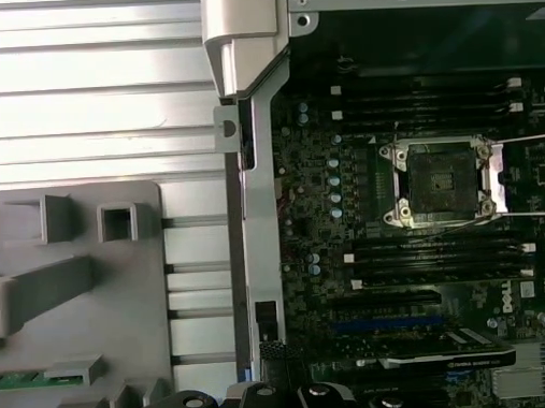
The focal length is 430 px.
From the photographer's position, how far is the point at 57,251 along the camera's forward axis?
0.358m

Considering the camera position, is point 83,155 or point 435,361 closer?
point 435,361

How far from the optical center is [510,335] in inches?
14.37

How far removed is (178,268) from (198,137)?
0.116 meters

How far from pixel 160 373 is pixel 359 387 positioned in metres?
0.168

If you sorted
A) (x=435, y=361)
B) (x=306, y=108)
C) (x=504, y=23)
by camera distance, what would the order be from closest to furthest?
(x=504, y=23) < (x=435, y=361) < (x=306, y=108)

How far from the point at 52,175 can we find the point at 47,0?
0.157m

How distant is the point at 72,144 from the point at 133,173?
60 millimetres

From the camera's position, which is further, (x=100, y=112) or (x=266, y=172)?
(x=100, y=112)

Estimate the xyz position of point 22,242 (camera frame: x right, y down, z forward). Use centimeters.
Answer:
(-21.0, 3.2, 34.9)

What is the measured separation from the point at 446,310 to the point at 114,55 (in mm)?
360

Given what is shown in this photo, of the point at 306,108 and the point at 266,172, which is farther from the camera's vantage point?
the point at 306,108

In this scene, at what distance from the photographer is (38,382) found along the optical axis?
0.334 metres

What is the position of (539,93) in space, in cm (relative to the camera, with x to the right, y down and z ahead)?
(22.7, -9.4, 36.7)

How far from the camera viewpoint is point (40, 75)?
1.194ft

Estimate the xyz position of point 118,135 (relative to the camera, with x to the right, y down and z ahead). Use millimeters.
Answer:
(-135, -60, 367)

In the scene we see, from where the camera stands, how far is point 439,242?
0.359 m

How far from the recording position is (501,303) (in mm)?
365

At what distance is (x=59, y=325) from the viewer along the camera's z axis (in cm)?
35.8

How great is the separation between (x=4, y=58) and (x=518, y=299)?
490 mm

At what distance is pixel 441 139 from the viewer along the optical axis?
0.360 m

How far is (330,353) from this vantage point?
302mm

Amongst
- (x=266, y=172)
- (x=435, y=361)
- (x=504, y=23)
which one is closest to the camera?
(x=266, y=172)
